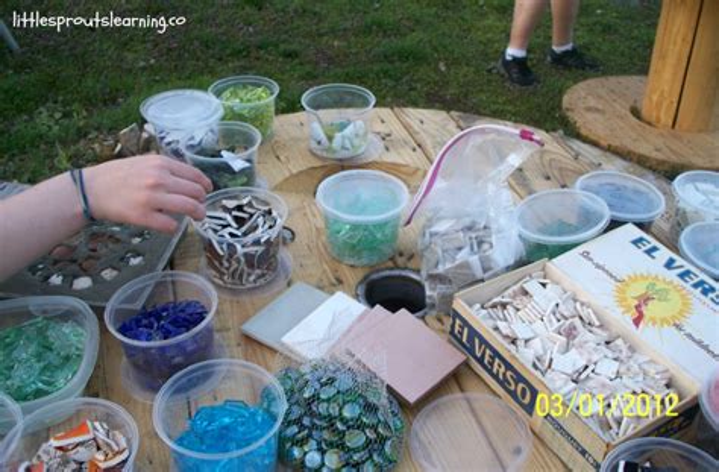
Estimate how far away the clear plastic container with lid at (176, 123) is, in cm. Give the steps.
Edges: (139, 111), (223, 111)
Real span ~ 18.4 cm
Apparent span = 223 - 139 = 84 px
Focal length ~ 690 px
Depth = focal length * real span / apparent span = 690 * 18.4 / 84 = 151.1 cm
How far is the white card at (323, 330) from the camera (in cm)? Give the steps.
Edges: (295, 354), (352, 297)
Real span ~ 13.1 cm
Apparent span = sqrt((352 - 295)**2 + (354 - 297)**2) = 81 px
Depth = focal length * real span / apparent span = 690 * 13.1 / 81 = 111.6 cm
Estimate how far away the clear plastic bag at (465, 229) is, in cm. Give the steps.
Edges: (481, 124), (447, 309)
Real span ~ 34.7 cm
Apparent span = sqrt((481 - 447)**2 + (309 - 124)**2) = 188 px
Depth = focal length * real span / apparent span = 690 * 34.7 / 188 = 127.4 cm
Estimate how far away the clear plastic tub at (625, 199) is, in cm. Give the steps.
Edges: (574, 188), (658, 188)
Real span ~ 16.7 cm
Apparent span = 658 - 574 = 84 px
Depth = focal length * real span / apparent span = 690 * 16.7 / 84 = 137.2 cm
